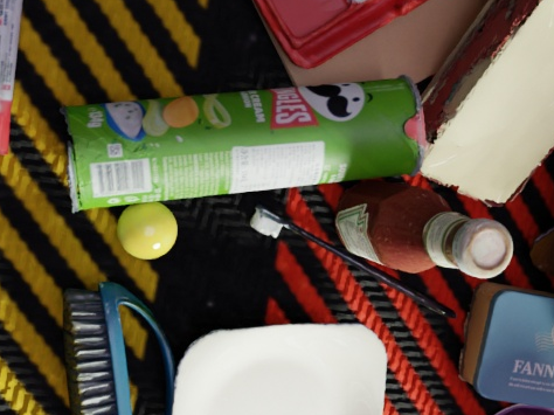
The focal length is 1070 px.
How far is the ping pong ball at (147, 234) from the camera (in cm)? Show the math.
Edge pixels: (116, 231), (177, 231)
Real span across the view ≈ 4.2 cm
Span in the image = 177 - 116 = 61 px
Distance from the camera = focal length × real span / span in the image = 1070 × 4.2 / 61 = 73.7 cm
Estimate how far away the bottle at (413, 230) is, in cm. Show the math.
Edge pixels: (336, 210), (512, 255)
Real span across the view ≈ 12.0 cm
Span in the image = √((512 - 336)² + (255 - 210)²) = 182 px
Distance from the camera = focal length × real span / span in the image = 1070 × 12.0 / 182 = 70.5 cm
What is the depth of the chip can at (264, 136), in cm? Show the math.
Edge pixels: (67, 159), (420, 124)
Real span across the view ≈ 23.8 cm
Span in the image = √((420 - 67)² + (159 - 124)²) = 355 px
Distance from the camera = focal length × real span / span in the image = 1070 × 23.8 / 355 = 71.7 cm
